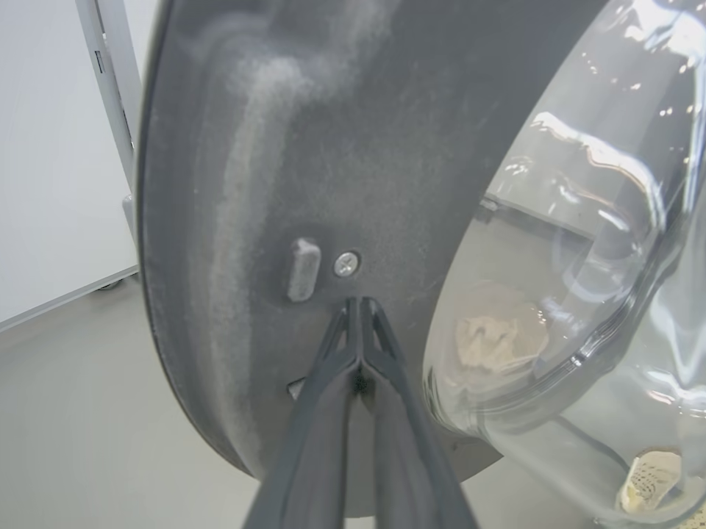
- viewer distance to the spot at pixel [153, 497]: 49.5 cm.
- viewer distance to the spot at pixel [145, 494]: 49.8 cm.
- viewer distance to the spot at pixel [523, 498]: 51.2 cm.
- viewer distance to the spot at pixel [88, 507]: 48.5 cm.
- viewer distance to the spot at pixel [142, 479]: 51.4 cm.
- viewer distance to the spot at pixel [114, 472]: 52.5 cm.
